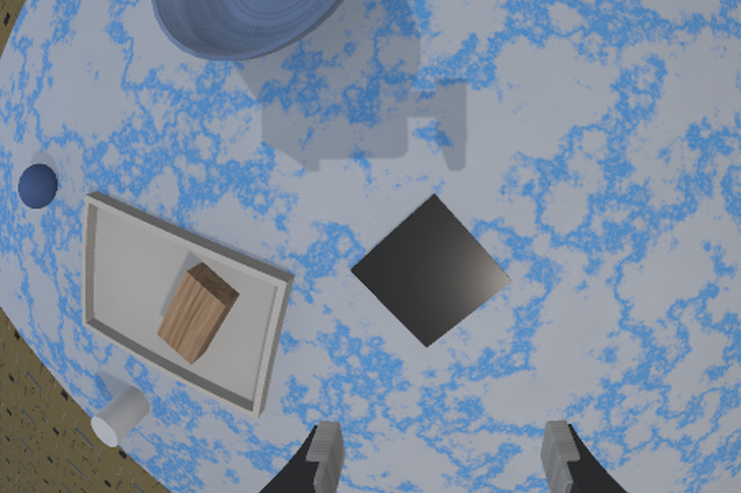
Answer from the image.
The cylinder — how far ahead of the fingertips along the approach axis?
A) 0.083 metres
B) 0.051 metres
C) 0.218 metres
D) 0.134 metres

D

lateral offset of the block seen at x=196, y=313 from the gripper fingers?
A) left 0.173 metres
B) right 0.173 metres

A

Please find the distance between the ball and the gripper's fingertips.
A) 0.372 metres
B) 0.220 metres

A

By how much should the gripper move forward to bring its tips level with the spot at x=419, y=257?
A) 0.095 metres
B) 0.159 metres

B

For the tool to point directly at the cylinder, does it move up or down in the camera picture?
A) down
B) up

A

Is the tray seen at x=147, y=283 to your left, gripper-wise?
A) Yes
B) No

A

